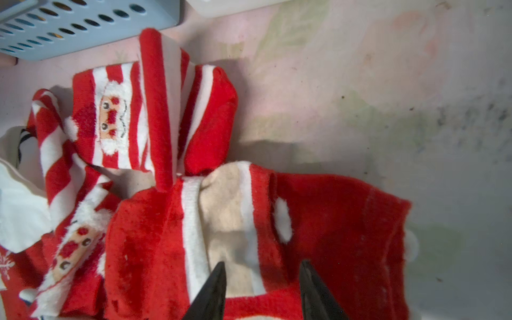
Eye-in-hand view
1. Reading the photo right to left like a line of Arabic text, do you come to the red Santa sock seen at (155, 108) before or after the photo's centre?
A: before B: after
B
2. Between the red Santa sock seen at (155, 108) and the image centre, which has the larger pixel x-coordinate, the centre or the object?
A: the centre B: the object
A
3. Turning the photo upside down by spinning it 180 degrees, on which side would the blue basket seen at (47, 29) appear, left or right?
A: right B: left
A
